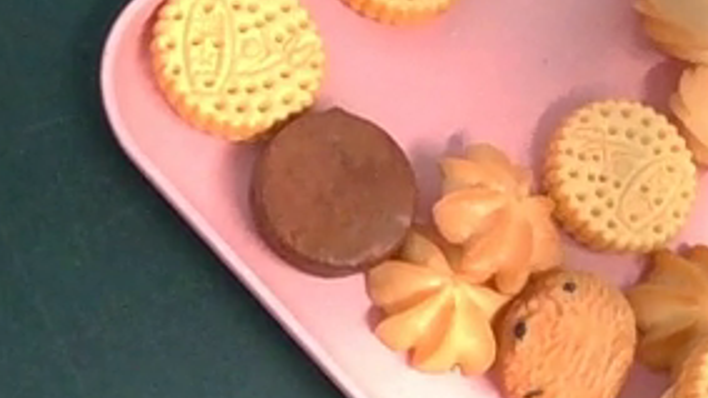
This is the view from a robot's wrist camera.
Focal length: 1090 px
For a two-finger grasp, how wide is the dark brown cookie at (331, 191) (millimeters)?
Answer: 44 millimeters
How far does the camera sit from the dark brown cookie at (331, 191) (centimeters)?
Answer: 28.6 centimeters
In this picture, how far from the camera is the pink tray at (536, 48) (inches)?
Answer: 13.2 inches
